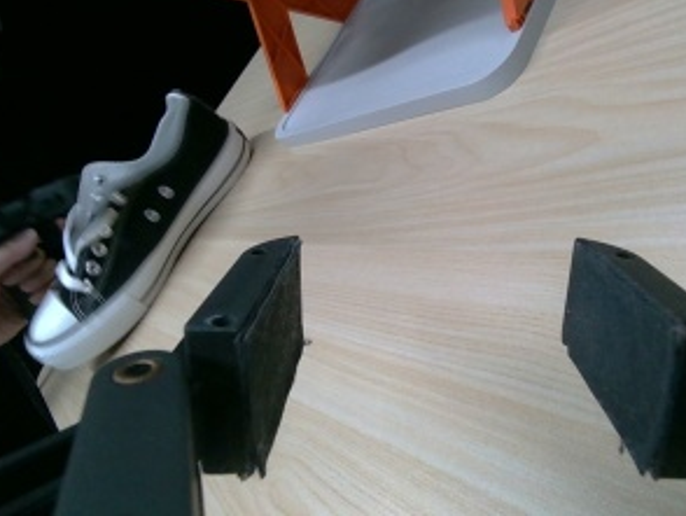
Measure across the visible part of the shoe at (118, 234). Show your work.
True span ≈ 25.9 cm
Opposite edges: (35, 355), (206, 107)
Span in the image = sqrt((206 - 35)^2 + (355 - 107)^2) = 301 px
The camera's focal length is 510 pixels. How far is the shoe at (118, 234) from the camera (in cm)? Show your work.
Depth = focal length * true span / span in the image = 510 * 25.9 / 301 = 43.9 cm
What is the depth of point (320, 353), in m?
0.234
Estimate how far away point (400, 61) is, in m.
0.332
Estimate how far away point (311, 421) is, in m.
0.213
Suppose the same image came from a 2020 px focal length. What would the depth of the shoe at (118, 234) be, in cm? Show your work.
Depth = focal length * true span / span in the image = 2020 * 25.9 / 301 = 173.8 cm
